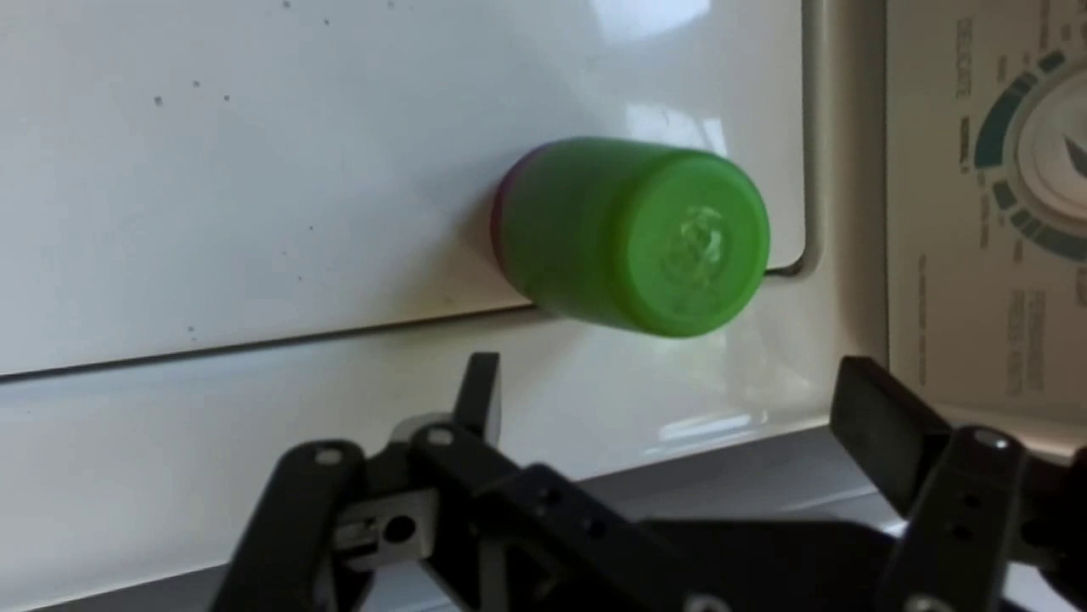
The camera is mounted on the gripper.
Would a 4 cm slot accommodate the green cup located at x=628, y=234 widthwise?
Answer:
No.
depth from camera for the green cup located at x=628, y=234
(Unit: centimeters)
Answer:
17.4 cm.
